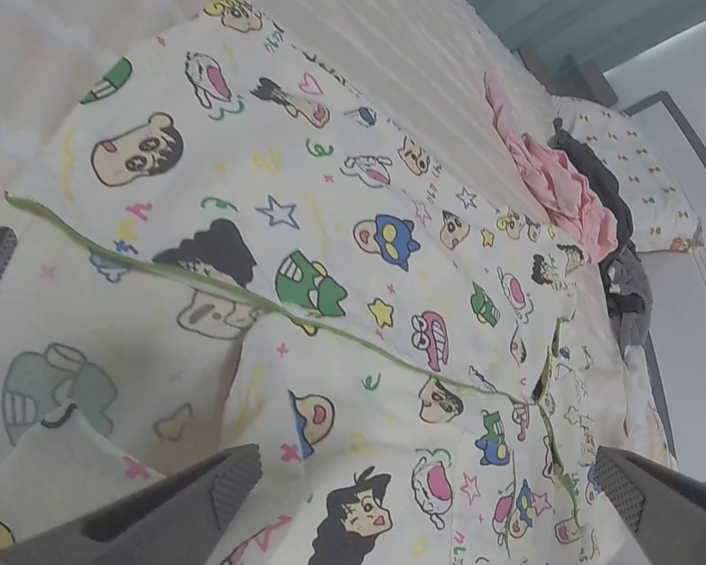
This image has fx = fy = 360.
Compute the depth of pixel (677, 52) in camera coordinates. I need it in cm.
about 99.0 cm

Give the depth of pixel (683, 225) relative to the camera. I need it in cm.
about 79.6 cm

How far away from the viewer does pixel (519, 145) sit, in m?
about 0.573 m

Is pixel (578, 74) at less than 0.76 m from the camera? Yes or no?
no

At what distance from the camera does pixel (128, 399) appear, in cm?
about 14.1 cm

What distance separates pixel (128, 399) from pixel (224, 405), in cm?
about 4.3 cm

